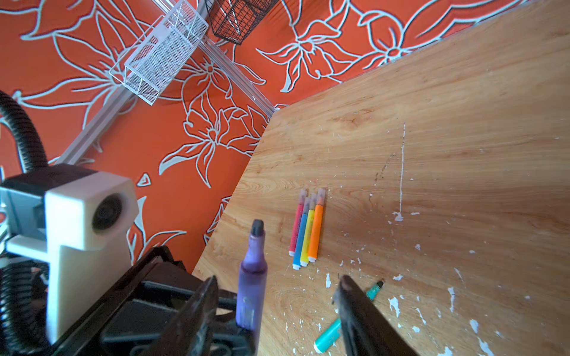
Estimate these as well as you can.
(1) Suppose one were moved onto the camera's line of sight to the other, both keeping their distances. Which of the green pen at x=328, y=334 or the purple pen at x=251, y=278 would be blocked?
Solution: The green pen
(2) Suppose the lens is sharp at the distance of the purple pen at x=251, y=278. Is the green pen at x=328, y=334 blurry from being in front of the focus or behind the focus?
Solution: Behind the focus
